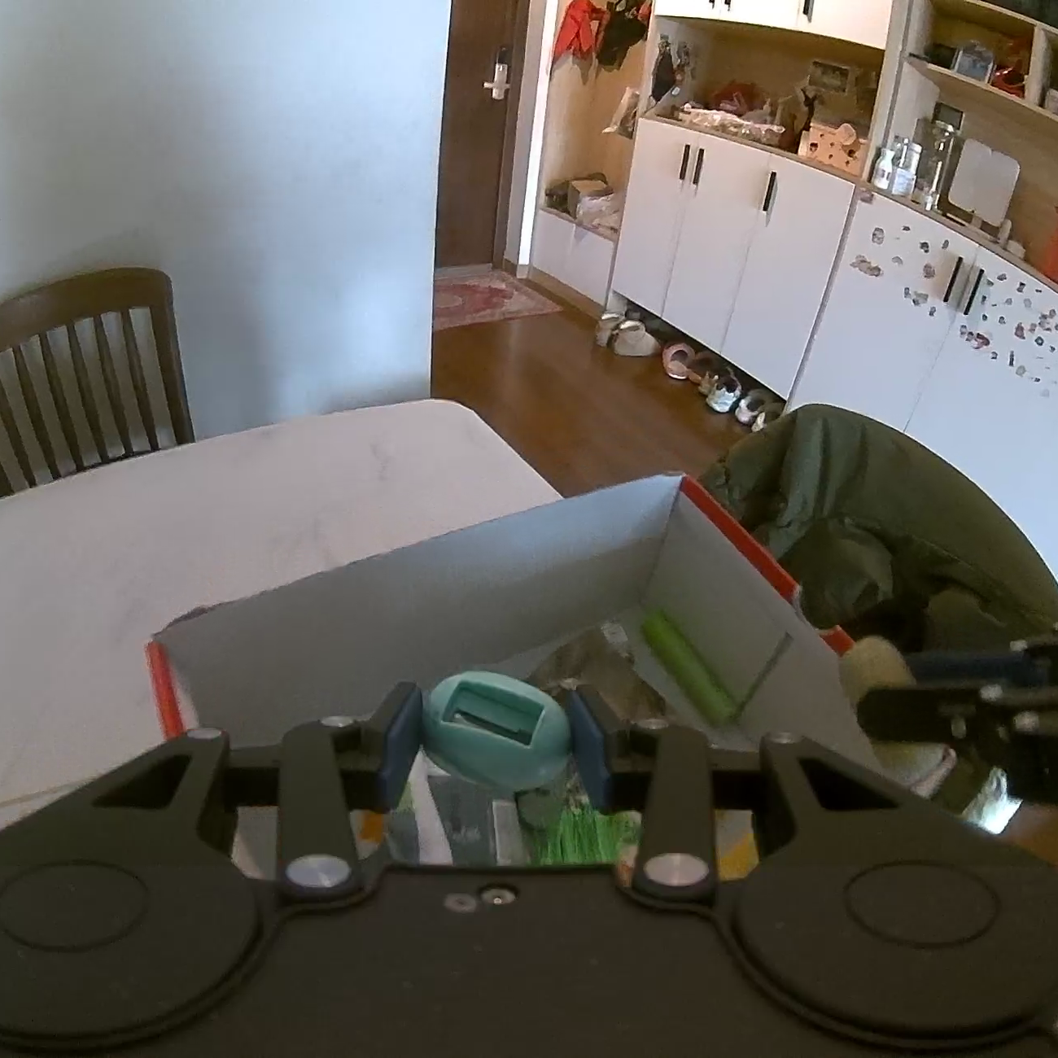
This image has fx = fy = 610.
hey, in this photo is the teal sharpener on the left or right side of the green tube?
Left.

Is the teal sharpener at a smaller or larger distance from the camera than the green tube? Say closer or farther.
Closer.

if the fingers only open to 70 mm, is the teal sharpener too wide for them?
Nope.

